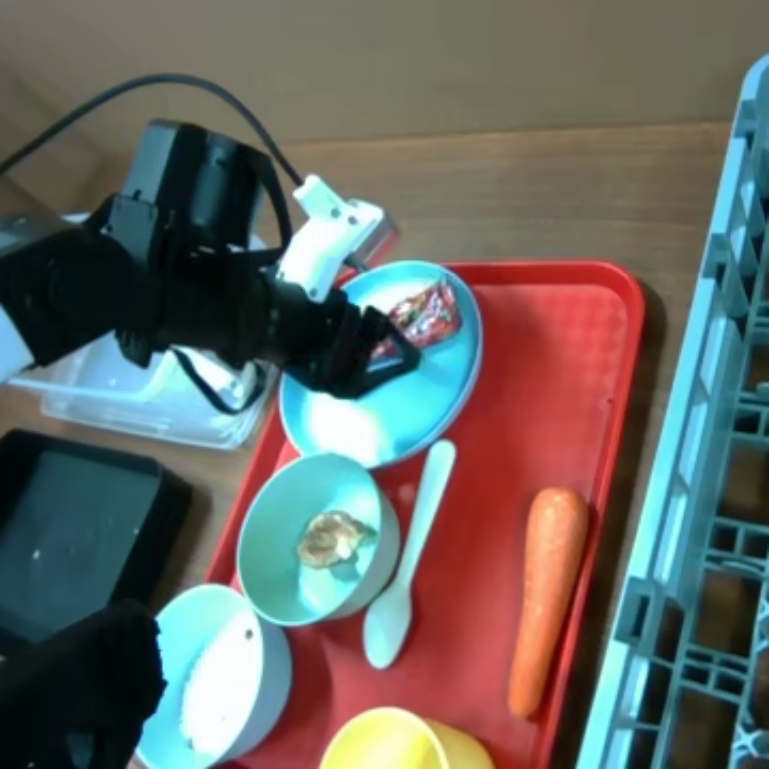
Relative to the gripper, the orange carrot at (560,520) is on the right.
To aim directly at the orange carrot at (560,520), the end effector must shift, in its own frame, down.
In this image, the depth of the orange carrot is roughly 16.1 inches.
